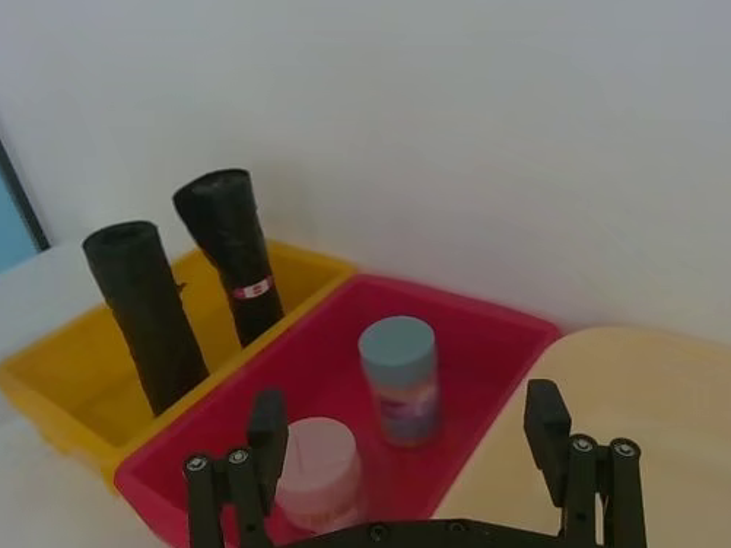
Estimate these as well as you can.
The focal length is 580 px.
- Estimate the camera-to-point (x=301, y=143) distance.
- 18.3 in.
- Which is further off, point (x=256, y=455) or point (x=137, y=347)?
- Point (x=137, y=347).
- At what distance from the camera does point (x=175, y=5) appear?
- 18.6 in.
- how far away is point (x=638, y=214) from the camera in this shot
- 13.0 in.
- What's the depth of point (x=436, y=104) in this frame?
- 14.7 in.
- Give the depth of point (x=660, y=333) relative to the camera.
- 13.5 in.
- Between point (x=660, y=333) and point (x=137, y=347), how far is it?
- 13.4 in.
